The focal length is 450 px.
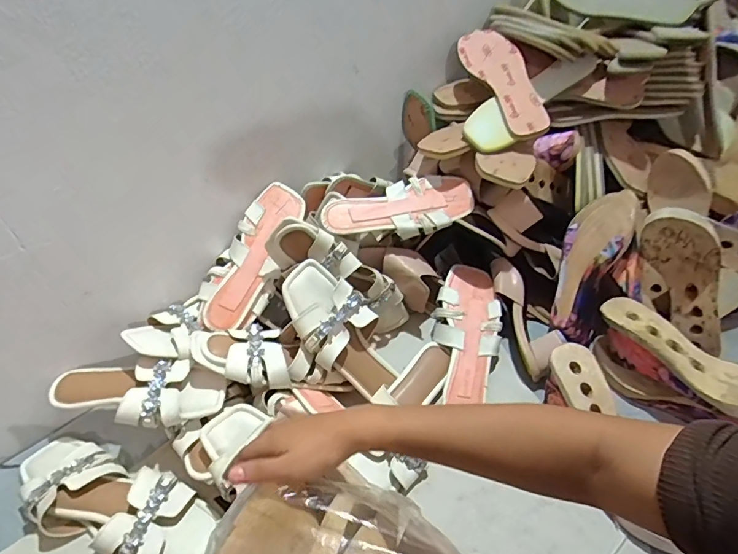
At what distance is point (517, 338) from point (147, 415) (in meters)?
0.508

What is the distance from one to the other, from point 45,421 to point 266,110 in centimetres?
53.7

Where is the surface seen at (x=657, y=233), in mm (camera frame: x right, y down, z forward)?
(378, -57, 593)

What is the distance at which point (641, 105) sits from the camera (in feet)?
2.330

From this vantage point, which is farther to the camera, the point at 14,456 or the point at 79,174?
the point at 14,456

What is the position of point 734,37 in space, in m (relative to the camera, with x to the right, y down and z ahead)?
(0.613, -0.402, 0.760)

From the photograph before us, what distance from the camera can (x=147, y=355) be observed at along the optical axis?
1.912 ft

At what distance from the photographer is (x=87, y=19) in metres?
0.443

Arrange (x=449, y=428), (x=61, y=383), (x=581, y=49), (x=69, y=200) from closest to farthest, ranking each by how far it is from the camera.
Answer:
1. (x=449, y=428)
2. (x=69, y=200)
3. (x=61, y=383)
4. (x=581, y=49)

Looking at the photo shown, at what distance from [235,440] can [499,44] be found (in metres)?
0.708

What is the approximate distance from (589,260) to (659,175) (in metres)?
0.181

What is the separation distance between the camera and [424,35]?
2.304ft

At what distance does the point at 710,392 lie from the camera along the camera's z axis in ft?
1.731

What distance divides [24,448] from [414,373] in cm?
55.7

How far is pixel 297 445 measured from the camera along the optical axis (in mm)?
403

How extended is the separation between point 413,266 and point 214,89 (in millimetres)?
362

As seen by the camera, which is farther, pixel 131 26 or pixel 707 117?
pixel 707 117

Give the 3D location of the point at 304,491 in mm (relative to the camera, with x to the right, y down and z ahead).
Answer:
(-56, 186, 392)

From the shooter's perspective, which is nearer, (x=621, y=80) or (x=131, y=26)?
(x=131, y=26)

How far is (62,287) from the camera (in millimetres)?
558

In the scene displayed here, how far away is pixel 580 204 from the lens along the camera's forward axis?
0.705 m

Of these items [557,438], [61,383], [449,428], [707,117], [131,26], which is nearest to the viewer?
[557,438]

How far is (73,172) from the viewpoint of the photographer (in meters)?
0.510
